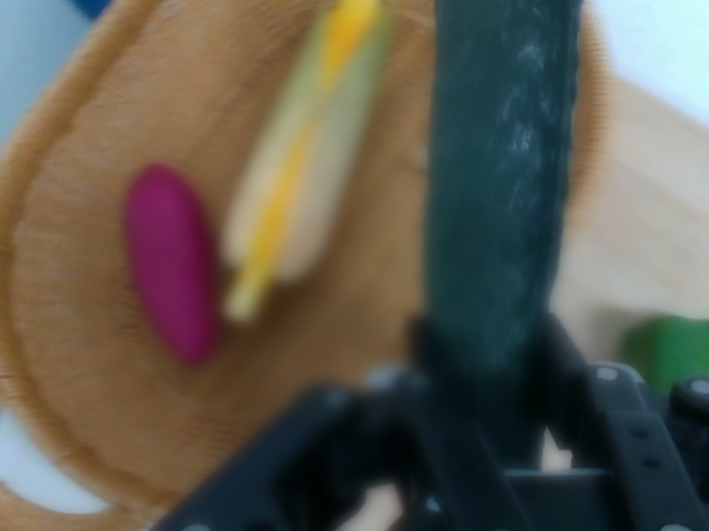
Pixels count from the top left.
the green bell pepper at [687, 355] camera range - 34 cm
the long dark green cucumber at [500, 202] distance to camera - 16 cm
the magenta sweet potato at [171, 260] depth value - 40 cm
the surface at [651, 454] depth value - 11 cm
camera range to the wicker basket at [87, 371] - 41 cm
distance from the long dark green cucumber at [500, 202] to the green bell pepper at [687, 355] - 22 cm
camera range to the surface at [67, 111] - 41 cm
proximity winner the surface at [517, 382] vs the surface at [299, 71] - the surface at [517, 382]
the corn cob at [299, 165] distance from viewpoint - 38 cm
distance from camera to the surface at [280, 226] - 36 cm
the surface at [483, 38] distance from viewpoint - 16 cm
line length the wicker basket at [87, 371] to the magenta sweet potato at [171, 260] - 8 cm
